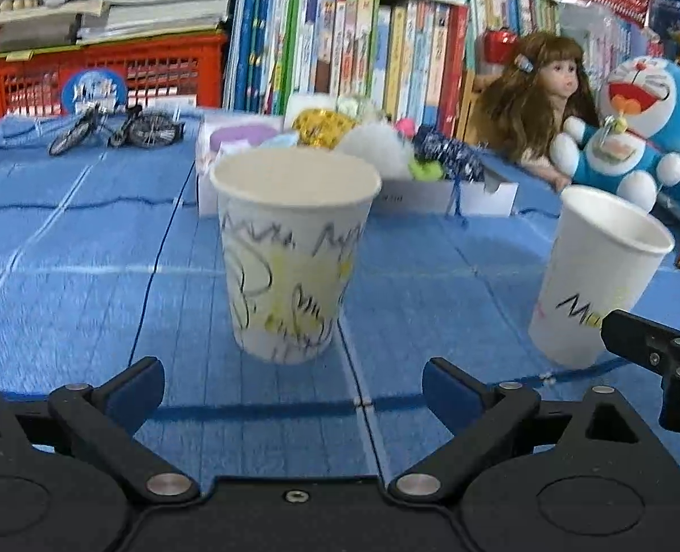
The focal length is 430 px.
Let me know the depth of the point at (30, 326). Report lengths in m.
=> 0.187
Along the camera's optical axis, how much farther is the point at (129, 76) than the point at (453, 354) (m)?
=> 0.260
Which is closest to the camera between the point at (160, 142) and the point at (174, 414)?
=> point at (174, 414)
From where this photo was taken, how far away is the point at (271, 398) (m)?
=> 0.185
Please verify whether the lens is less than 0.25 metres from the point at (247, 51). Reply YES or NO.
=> NO
